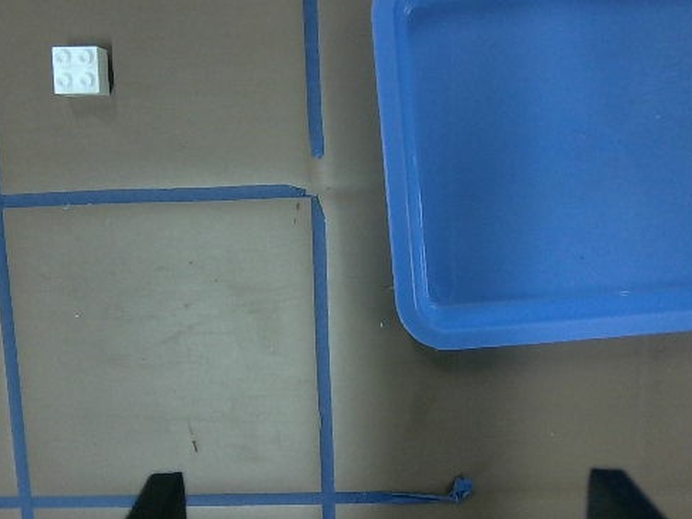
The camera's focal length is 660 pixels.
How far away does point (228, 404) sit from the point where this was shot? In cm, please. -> 50.7 centimetres.
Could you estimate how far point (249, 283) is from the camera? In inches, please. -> 19.3 inches.
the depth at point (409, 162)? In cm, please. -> 46.7 centimetres.
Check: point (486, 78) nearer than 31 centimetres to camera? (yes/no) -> No.
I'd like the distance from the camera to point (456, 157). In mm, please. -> 470 millimetres.
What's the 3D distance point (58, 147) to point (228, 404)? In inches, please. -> 9.0 inches.
